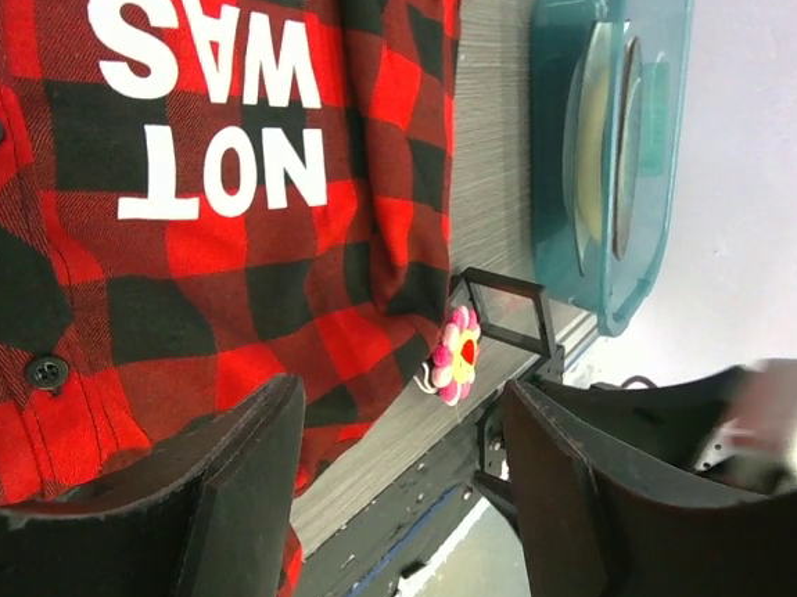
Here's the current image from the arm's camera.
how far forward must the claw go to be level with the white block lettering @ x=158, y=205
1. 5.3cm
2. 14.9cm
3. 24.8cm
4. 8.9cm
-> 4
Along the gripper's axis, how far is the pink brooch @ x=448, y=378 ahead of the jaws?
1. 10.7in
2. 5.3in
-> 2
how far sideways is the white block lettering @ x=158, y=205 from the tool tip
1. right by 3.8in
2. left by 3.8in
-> 2
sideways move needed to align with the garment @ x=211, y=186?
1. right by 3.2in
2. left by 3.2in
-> 2
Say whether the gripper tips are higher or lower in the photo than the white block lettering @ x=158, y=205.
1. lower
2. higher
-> 1
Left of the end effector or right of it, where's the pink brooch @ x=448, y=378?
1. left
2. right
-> 2
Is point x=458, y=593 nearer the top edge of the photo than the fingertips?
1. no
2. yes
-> 1
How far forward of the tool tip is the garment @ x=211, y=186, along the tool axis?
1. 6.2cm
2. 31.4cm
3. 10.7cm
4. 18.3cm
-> 3
